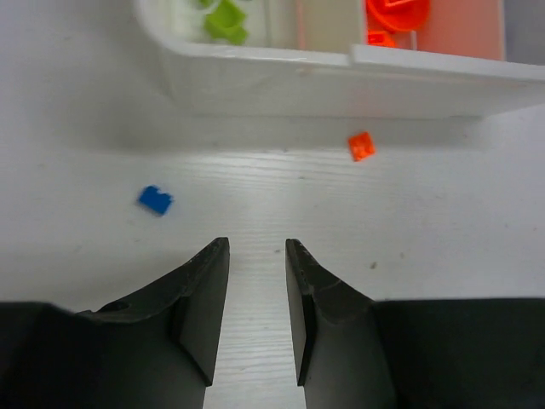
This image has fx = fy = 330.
With the gripper fingers opening to 2in, is the loose blue brick @ <155, 199> too wide to fit between them?
No
If the robot picked up the loose blue brick @ <155, 199>, which horizontal direction would it need to carry it to reach the worktop @ <426, 230>?
Right
Please say whether the loose blue brick @ <155, 199> appears left or right of the loose orange brick @ <362, 146> in the photo.
Left
Compared with the loose orange brick @ <362, 146>, is the worktop @ <426, 230> down or up in the picture?
Down
